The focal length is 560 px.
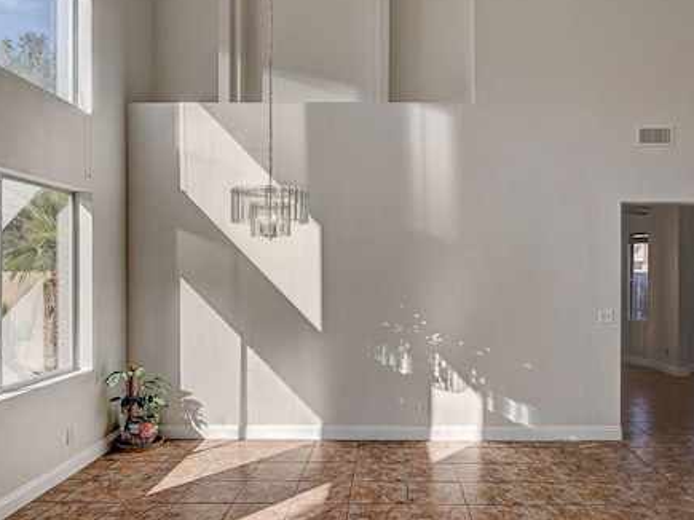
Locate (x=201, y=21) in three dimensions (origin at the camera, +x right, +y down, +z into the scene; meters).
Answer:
(-1.54, -2.54, 6.14)

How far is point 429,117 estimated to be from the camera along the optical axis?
18.0 ft

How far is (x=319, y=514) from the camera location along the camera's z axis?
3810 mm

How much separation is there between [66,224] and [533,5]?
4.78 m

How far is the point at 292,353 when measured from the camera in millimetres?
5512

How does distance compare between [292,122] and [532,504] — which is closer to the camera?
[532,504]

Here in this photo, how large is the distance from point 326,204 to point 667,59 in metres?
3.61

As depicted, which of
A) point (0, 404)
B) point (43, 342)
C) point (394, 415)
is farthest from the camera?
point (394, 415)

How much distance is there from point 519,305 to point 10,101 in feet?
14.8

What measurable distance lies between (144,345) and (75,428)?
1.05 metres

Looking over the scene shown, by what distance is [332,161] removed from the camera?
555 centimetres

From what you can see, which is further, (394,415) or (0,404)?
(394,415)

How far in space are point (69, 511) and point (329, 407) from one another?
2357 millimetres

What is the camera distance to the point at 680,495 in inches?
157

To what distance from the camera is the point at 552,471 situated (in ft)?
14.9

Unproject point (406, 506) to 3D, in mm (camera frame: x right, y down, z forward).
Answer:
(423, 1752, 3904)

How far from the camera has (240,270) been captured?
18.3 ft

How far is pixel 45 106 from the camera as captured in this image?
4410 millimetres

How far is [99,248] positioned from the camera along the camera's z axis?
203 inches

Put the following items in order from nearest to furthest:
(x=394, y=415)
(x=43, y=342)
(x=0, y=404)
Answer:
(x=0, y=404) → (x=43, y=342) → (x=394, y=415)

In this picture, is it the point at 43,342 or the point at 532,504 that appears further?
the point at 43,342

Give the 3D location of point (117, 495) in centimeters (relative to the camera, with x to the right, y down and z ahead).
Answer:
(-171, 177, 423)

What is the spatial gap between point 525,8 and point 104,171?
430 cm
